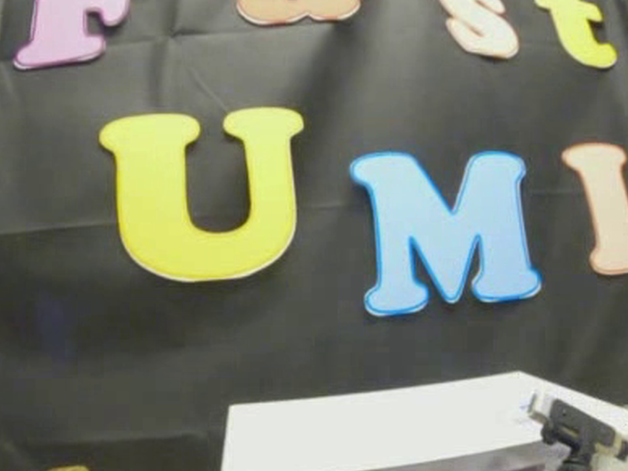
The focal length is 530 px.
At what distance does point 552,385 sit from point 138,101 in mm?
839

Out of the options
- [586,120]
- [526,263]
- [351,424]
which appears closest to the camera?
[351,424]

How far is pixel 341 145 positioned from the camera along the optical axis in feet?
3.017

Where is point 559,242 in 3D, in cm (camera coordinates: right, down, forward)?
(49.5, 0.3, 96.3)

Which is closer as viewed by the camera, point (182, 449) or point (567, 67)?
point (182, 449)

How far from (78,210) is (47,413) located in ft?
1.249

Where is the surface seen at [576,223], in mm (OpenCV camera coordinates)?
(547, -43, 981)

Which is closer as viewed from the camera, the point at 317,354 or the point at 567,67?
the point at 317,354

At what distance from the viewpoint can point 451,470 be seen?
40.9 cm

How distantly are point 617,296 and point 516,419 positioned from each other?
0.633 m

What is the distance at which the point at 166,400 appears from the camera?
749mm

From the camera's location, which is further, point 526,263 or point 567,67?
point 567,67

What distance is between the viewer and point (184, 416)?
29.54 inches

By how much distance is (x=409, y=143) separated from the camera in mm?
949

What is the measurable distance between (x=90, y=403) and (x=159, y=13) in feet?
2.782

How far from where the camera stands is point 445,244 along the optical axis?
913mm

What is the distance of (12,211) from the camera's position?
752 mm

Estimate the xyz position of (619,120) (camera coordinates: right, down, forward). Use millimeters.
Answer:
(748, -333, 1078)

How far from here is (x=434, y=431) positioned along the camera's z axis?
19.44 inches

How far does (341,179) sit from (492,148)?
334mm

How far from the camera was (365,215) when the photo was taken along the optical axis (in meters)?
0.895

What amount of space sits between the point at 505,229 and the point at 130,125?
713 millimetres

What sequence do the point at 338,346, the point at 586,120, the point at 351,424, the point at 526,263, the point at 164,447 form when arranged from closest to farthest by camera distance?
the point at 351,424, the point at 164,447, the point at 338,346, the point at 526,263, the point at 586,120
